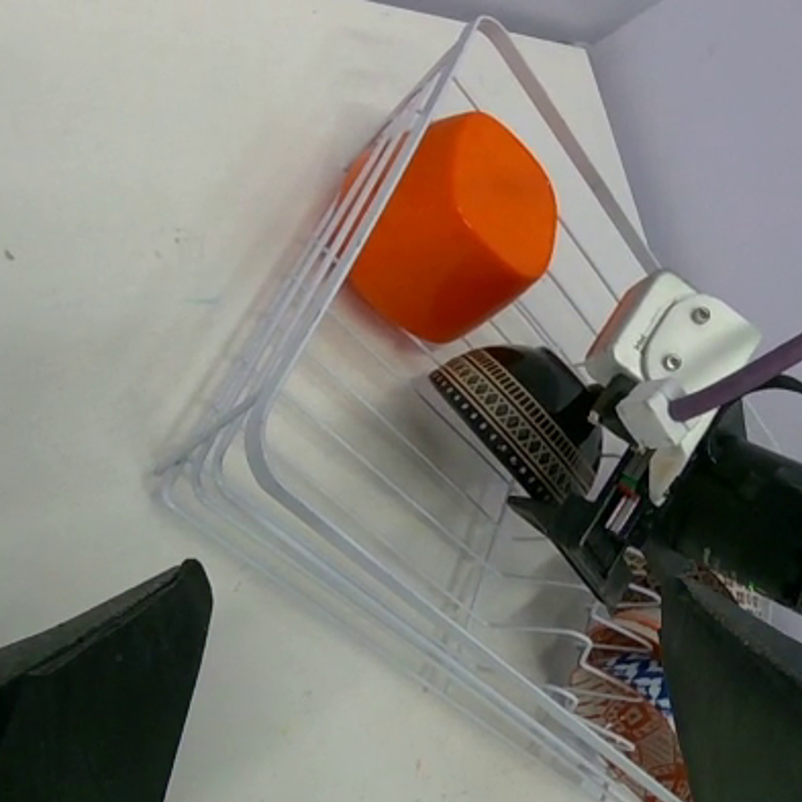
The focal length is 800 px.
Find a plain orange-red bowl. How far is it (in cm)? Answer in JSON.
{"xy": [464, 233], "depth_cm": 40.3}
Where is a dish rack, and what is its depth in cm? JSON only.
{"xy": [325, 468], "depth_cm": 43.0}
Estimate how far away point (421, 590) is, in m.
0.47
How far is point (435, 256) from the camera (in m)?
0.41
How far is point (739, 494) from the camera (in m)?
0.32
